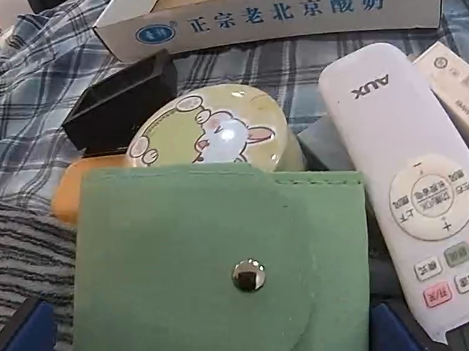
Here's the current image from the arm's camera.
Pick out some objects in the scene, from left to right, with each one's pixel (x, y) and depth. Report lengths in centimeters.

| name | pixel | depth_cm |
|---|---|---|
| orange object | [66, 201] | 20.2 |
| black plastic box | [107, 116] | 20.9 |
| round rabbit tin | [221, 123] | 14.3 |

